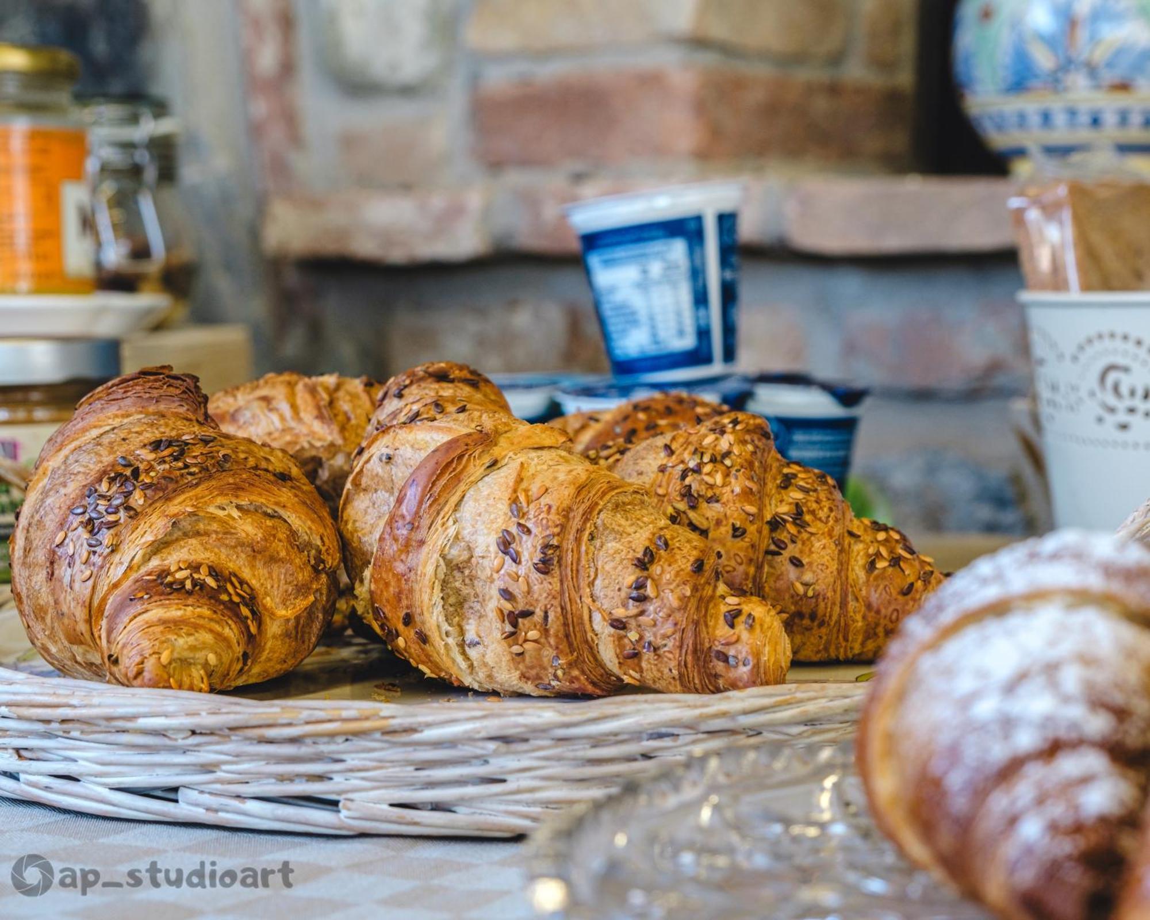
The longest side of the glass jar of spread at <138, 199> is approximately 111 mm.
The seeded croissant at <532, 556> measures 73 mm across.
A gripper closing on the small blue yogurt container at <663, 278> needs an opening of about 73 mm.
